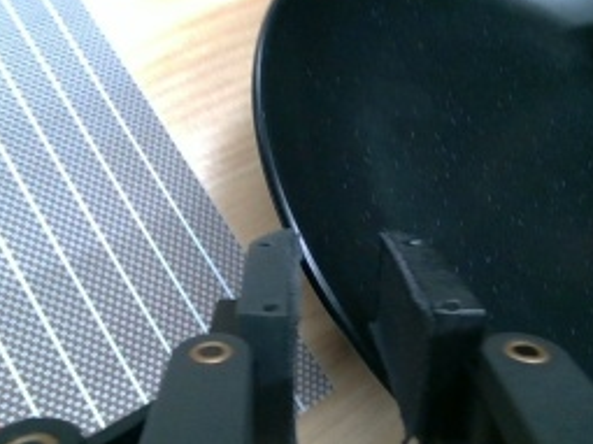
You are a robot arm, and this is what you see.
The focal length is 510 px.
Question: How far are the surface at (452, 156) and the plate at (554, 233) from each other (cm)? A rough figure will do. Digits only.
Answer: 5

Question: Which is the far one, the surface at (15, 296) or the plate at (554, 233)?
Answer: plate at (554, 233)

Question: i need the depth for the surface at (377, 440)
Measure in cm. A rough figure will do. Digits only.
Answer: 16

Question: Say how far the surface at (15, 296) is from the surface at (82, 159). Measure in cm. A rough figure will do. Digits only.
Answer: 5

Question: I need to know if the surface at (245, 84) is closer than 10 centimetres to the camera. Yes or no?
Answer: No.

Question: does the surface at (91, 75) exceed 45 centimetres in distance from the camera
Yes or no?
Answer: No.

Question: Compute the depth of the surface at (452, 145) in camera coordinates. Measure in cm. A rough figure will do. Digits only.
Answer: 19

Question: how about the surface at (82, 159), is it farther than 30 centimetres from the camera
Yes or no?
Answer: No.

